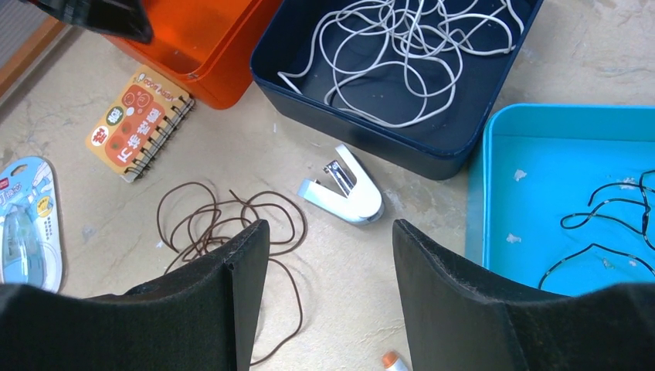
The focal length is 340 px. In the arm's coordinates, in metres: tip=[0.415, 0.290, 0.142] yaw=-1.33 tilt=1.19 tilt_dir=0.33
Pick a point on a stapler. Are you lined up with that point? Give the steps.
Stapler: at (358, 205)
Where the gripper would land if it went straight down: (364, 254)
Error right in the image ≈ -0.001 m
Error up in the image ≈ 0.034 m
Image right, in the arm's axes = (cos(yaw), sin(yaw)) = (cos(-1.33), sin(-1.33)) = (0.238, -0.971)
Image up, in the arm's axes = (-sin(yaw), cos(yaw)) = (0.971, 0.238)
Move = error right * image right + error up * image up = -0.001 * (0.238, -0.971) + 0.034 * (0.971, 0.238) = (0.033, 0.009) m
Goal = tip + move = (0.415, 0.290) + (0.033, 0.009) = (0.448, 0.299) m
Length of the move = sqrt(0.033^2 + 0.009^2) = 0.034 m
Lined up (within 0.02 m)? 0.034 >= 0.02, so no
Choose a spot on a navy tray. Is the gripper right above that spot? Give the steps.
Navy tray: at (444, 133)
Where the gripper would land if it went straight down: (364, 254)
Error right in the image ≈ 0.069 m
Error up in the image ≈ 0.097 m
Image right, in the arm's axes = (cos(yaw), sin(yaw)) = (cos(-1.33), sin(-1.33)) = (0.238, -0.971)
Image up, in the arm's axes = (-sin(yaw), cos(yaw)) = (0.971, 0.238)
Move = error right * image right + error up * image up = 0.069 * (0.238, -0.971) + 0.097 * (0.971, 0.238) = (0.111, -0.044) m
Goal = tip + move = (0.415, 0.290) + (0.111, -0.044) = (0.526, 0.246) m
Length of the move = sqrt(0.111^2 + (-0.044)^2) = 0.119 m
Lined up (within 0.02 m)? 0.119 >= 0.02, so no
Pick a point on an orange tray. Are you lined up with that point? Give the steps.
Orange tray: at (208, 30)
Where the gripper would land if it went straight down: (364, 254)
Error right in the image ≈ -0.160 m
Error up in the image ≈ 0.237 m
Image right, in the arm's axes = (cos(yaw), sin(yaw)) = (cos(-1.33), sin(-1.33)) = (0.238, -0.971)
Image up, in the arm's axes = (-sin(yaw), cos(yaw)) = (0.971, 0.238)
Move = error right * image right + error up * image up = -0.160 * (0.238, -0.971) + 0.237 * (0.971, 0.238) = (0.192, 0.212) m
Goal = tip + move = (0.415, 0.290) + (0.192, 0.212) = (0.607, 0.502) m
Length of the move = sqrt(0.192^2 + 0.212^2) = 0.286 m
Lined up (within 0.02 m)? 0.286 >= 0.02, so no
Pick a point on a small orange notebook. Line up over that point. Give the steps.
Small orange notebook: at (135, 127)
Where the gripper would land if it went straight down: (364, 254)
Error right in the image ≈ -0.223 m
Error up in the image ≈ 0.126 m
Image right, in the arm's axes = (cos(yaw), sin(yaw)) = (cos(-1.33), sin(-1.33)) = (0.238, -0.971)
Image up, in the arm's axes = (-sin(yaw), cos(yaw)) = (0.971, 0.238)
Move = error right * image right + error up * image up = -0.223 * (0.238, -0.971) + 0.126 * (0.971, 0.238) = (0.069, 0.247) m
Goal = tip + move = (0.415, 0.290) + (0.069, 0.247) = (0.484, 0.537) m
Length of the move = sqrt(0.069^2 + 0.247^2) = 0.256 m
Lined up before moving (within 0.02 m)? 0.256 >= 0.02, so no
